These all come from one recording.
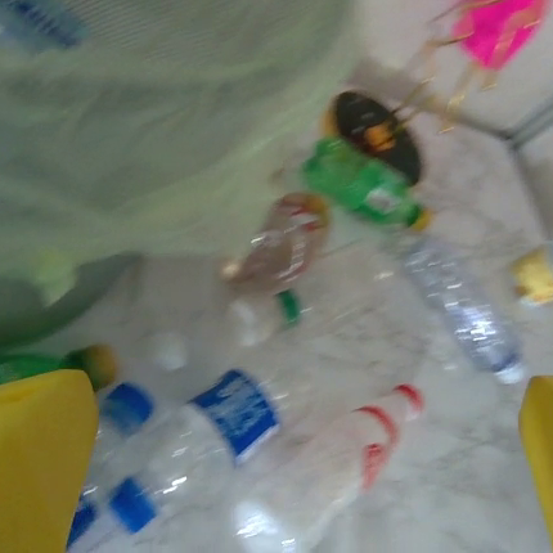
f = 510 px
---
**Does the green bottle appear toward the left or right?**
Right

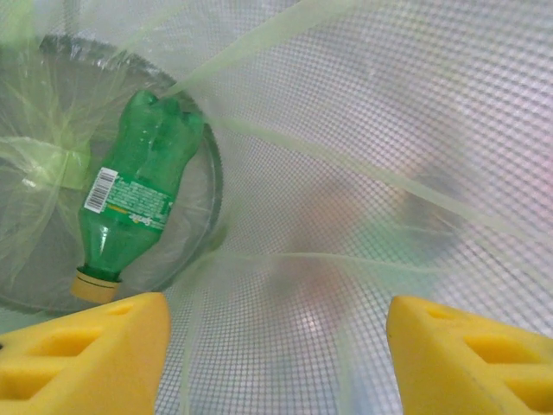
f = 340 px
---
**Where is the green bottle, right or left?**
Left

